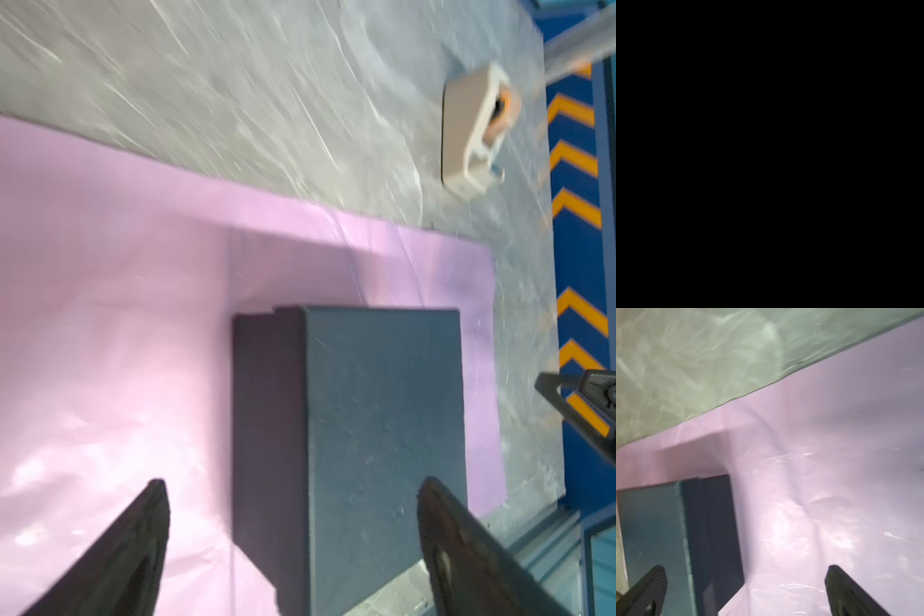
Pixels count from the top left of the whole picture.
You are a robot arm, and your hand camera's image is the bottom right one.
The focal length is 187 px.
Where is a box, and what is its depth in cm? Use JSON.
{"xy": [652, 532], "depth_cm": 19.1}
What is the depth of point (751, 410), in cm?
20.3
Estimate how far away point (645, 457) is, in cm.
32.9
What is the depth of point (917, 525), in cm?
13.4
